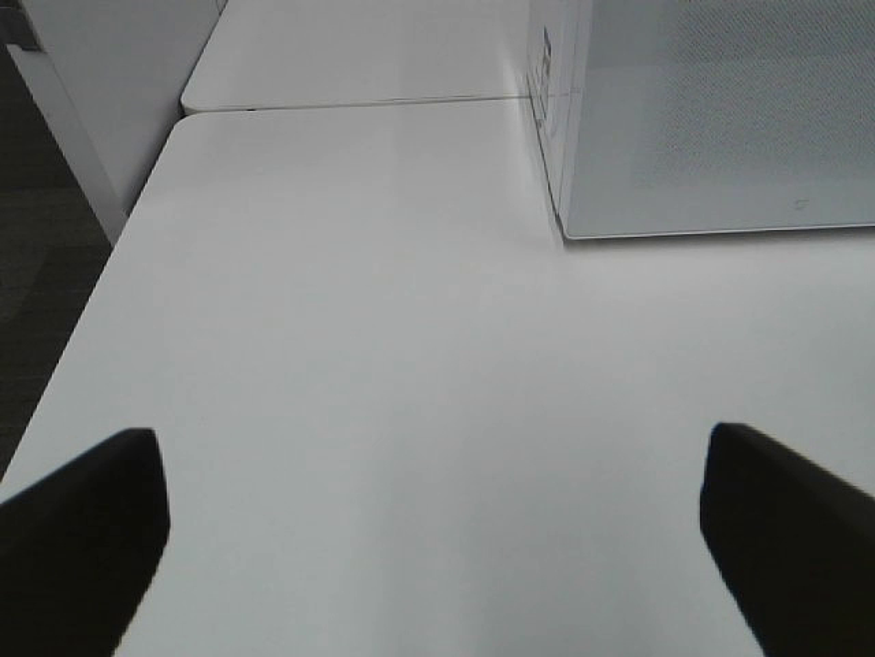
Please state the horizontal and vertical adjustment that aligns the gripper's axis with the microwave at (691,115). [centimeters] Right 17.6 cm / up 2.6 cm.
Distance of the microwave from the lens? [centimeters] 45.1 cm.
